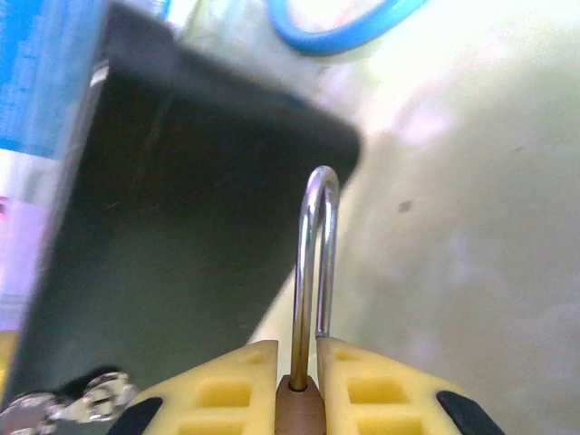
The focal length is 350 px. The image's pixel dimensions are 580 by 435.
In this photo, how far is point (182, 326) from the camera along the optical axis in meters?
0.124

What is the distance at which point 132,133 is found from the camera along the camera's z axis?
0.077m

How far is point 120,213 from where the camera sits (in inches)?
3.42

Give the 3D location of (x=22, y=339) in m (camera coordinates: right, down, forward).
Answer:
(-0.074, 0.033, 0.095)

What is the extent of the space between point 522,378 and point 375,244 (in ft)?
0.168

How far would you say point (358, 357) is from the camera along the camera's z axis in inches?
3.08

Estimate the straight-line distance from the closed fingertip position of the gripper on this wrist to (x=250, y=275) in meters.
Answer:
0.040

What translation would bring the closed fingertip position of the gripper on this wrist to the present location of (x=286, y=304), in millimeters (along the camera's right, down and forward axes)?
(-4, -2, 47)

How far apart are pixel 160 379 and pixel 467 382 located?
10.8 centimetres

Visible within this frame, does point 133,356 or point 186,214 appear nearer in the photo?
point 186,214

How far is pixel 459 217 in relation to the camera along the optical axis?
96 millimetres

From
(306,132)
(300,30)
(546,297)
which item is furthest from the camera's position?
(300,30)

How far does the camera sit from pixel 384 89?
4.71 inches

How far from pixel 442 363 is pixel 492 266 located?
0.029m

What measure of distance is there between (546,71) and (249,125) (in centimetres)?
7.4

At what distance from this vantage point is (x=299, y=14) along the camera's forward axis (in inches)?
6.26

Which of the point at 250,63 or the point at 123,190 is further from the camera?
the point at 250,63

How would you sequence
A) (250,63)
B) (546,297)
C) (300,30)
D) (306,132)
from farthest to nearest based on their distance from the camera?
(250,63)
(300,30)
(306,132)
(546,297)

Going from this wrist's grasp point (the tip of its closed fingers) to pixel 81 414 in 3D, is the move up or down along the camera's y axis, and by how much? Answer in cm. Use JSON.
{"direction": "down", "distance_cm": 3.2}

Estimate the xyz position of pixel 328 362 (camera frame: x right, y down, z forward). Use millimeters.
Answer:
(8, 31, 76)

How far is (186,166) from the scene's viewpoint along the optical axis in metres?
0.088

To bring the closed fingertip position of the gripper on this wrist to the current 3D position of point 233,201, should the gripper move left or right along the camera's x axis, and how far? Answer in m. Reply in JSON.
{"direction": "left", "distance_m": 0.019}

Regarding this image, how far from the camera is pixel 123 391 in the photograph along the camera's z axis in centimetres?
12.6

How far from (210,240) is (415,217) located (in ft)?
0.203

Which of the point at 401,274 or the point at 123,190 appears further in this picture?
the point at 401,274

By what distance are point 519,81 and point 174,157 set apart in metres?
0.089

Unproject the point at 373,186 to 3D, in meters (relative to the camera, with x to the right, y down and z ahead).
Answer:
(0.027, -0.011, 0.118)
